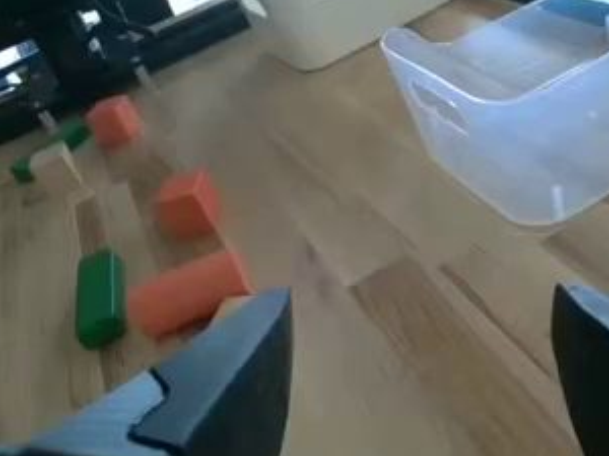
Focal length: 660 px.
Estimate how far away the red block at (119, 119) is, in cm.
59.1
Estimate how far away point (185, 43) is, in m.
0.743
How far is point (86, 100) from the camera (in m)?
0.701
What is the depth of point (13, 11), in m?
0.630
